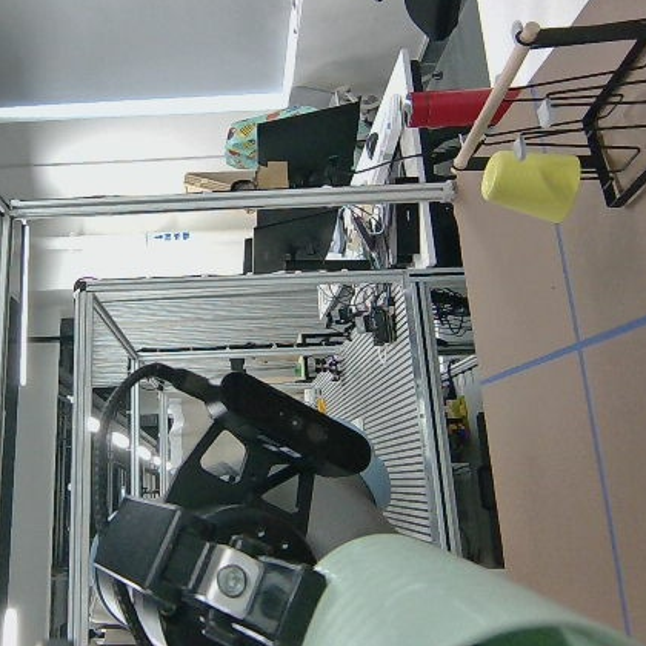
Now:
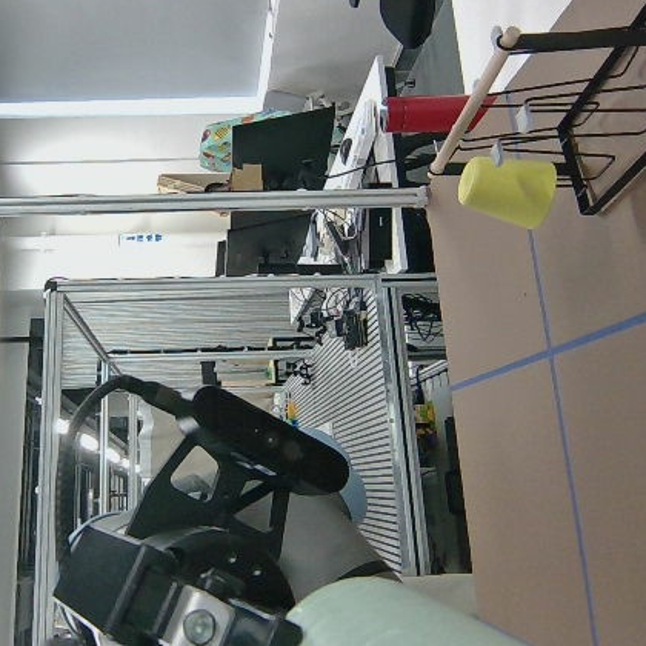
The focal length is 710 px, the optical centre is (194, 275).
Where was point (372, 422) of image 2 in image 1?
[403, 417]
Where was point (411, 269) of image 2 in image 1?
[439, 264]
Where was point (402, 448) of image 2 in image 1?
[432, 443]
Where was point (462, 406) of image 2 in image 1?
[491, 400]
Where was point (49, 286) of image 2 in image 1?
[79, 286]
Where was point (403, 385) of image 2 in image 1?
[433, 380]
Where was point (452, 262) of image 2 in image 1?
[479, 256]
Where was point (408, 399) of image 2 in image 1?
[438, 394]
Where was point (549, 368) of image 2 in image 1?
[578, 361]
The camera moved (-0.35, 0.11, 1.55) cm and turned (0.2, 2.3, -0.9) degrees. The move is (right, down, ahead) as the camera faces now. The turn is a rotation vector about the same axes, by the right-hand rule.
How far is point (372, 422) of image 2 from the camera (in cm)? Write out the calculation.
In image 1: (403, 417)
Lens distortion: small
Corrected for the turn = (403, 417) rotated by (-0.2, -2.3, 0.9) degrees = (370, 421)
Disparity in x = 370 - 372 = -2 px, too small to triangulate
Depth by eye ≈ 207.8 cm
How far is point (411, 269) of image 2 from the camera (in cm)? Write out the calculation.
In image 1: (439, 264)
Lens distortion: small
Corrected for the turn = (439, 264) rotated by (-0.2, -2.3, 0.9) degrees = (408, 270)
Disparity in x = 408 - 411 = -3 px, too small to triangulate
Depth by eye ≈ 195.7 cm
